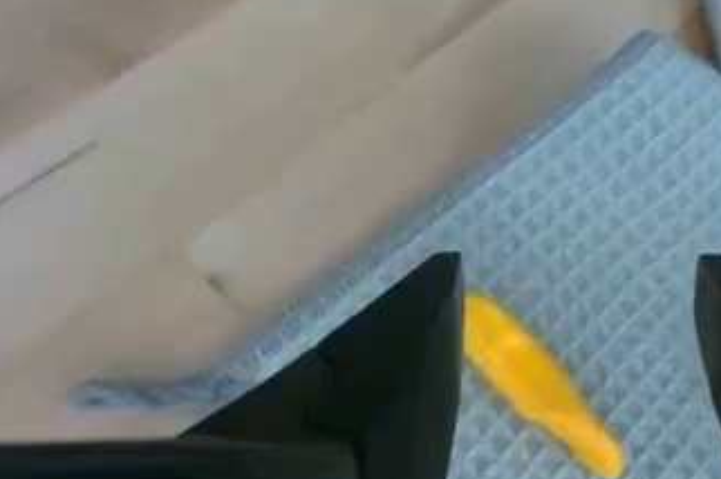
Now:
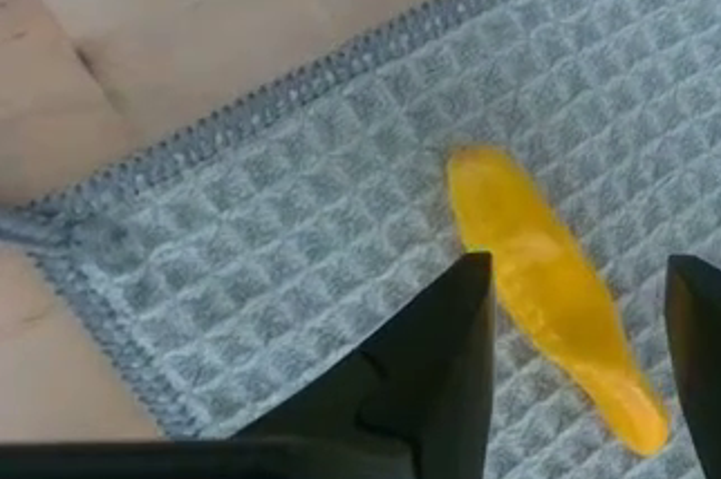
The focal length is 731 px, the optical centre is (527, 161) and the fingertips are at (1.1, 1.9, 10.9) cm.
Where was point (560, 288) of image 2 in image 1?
[532, 367]
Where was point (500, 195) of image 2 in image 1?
[483, 319]
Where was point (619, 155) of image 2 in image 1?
[553, 282]
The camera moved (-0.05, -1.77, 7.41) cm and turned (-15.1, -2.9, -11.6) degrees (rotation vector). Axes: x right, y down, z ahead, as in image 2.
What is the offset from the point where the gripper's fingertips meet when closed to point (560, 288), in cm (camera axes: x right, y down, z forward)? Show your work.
In image 1: (532, 367)
Lens distortion: small
Corrected for the turn = (532, 367) rotated by (15.1, 2.9, 11.6) degrees = (547, 171)
Shift in y = 171 - 288 = -117 px
Pixels from centre = 171 - 161 = 10 px
Depth = (focal length * move down - pixels from centre * move ahead) / shift = (731 * (-1.77) - 10 * 7.41) / (-117) = (-1293.87 - 74.1) / (-117) = -1367.97 / (-117) = 11.7 cm
Right of the camera = (x - centre x) * depth / focal length = (560 - 527) * 11.7 / 731 = 0.5 cm
Down from the camera = (y - centre y) * depth / focal length = (288 - 161) * 11.7 / 731 = 2.0 cm
Offset = (right, down, depth) - fingertips = (0.5, 2.0, 11.7) - (1.1, 1.9, 10.9) = (-0.6, 0.1, 0.8) cm
Between the fingers? maybe
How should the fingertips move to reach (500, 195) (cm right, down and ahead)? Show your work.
In image 1: (483, 319)
Lens distortion: small
Corrected for the turn = (483, 319) rotated by (15.1, 2.9, 11.6) degrees = (510, 117)
Shift in y = 117 - 195 = -78 px
Pixels from centre = 117 - 161 = -44 px
Depth = (focal length * move down - pixels from centre * move ahead) / shift = (731 * (-1.77) - (-44) * 7.41) / (-78) = (-1293.87 - (-326.04)) / (-78) = -967.83 / (-78) = 12.4 cm
Right of the camera = (x - centre x) * depth / focal length = (500 - 527) * 12.4 / 731 = -0.5 cm
Down from the camera = (y - centre y) * depth / focal length = (195 - 161) * 12.4 / 731 = 0.6 cm
Offset = (right, down, depth) - fingertips = (-0.5, 0.6, 12.4) - (1.1, 1.9, 10.9) = (-1.6, -1.3, 1.5) cm
Between the fingers? no
